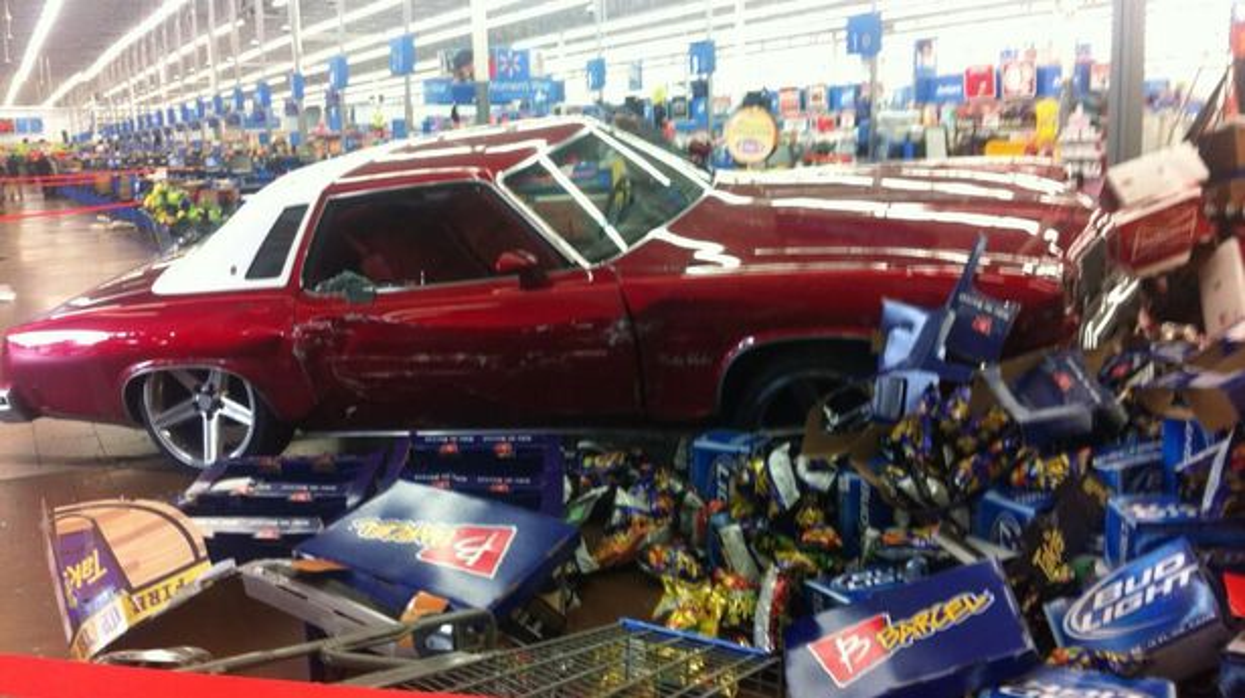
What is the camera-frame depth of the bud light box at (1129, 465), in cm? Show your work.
Edges: (1092, 467), (1166, 467)
Real size across the line of sight ≈ 20.0 cm
Size in the image = 1166 − 1092 = 74 px
Focal length ≈ 1070 px
Distance from the camera = focal length × real size ÷ size in the image = 1070 × 20.0 ÷ 74 = 289.2 cm
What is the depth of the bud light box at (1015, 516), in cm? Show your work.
Edges: (974, 504), (1049, 504)
Real size across the line of sight ≈ 20.5 cm
Size in the image = 1049 − 974 = 75 px
Distance from the camera = focal length × real size ÷ size in the image = 1070 × 20.5 ÷ 75 = 292.5 cm
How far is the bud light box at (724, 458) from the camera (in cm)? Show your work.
Edges: (687, 448), (763, 448)
Real size across the line of sight ≈ 26.9 cm
Size in the image = 763 − 687 = 76 px
Distance from the camera = focal length × real size ÷ size in the image = 1070 × 26.9 ÷ 76 = 378.7 cm
